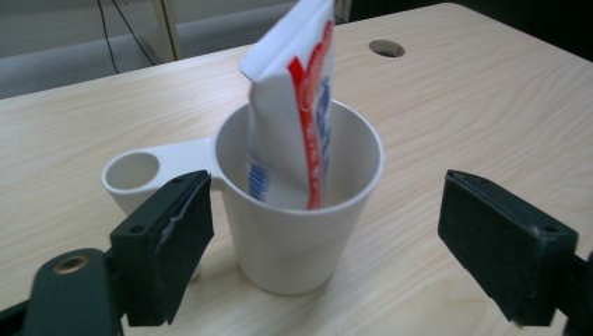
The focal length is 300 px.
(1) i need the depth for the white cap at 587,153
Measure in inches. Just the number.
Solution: white cap not found
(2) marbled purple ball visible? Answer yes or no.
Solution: no
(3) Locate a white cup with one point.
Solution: 294,245
